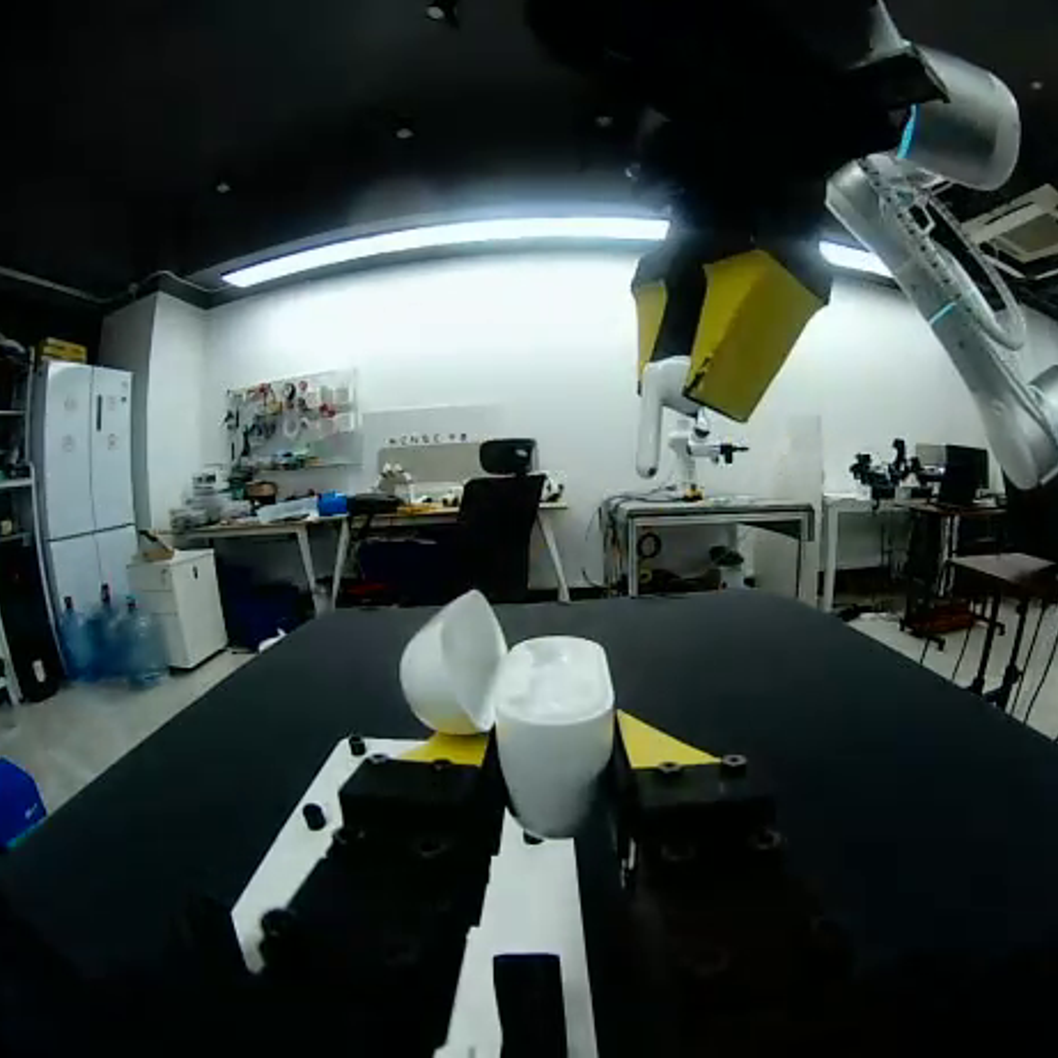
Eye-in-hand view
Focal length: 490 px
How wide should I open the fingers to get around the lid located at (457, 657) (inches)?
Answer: about 0.9 inches
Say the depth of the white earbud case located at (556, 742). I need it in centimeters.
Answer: about 9.1 centimeters
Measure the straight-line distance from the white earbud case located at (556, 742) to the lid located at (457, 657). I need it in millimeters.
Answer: about 31 millimeters
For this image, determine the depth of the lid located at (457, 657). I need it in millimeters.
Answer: about 107 millimeters
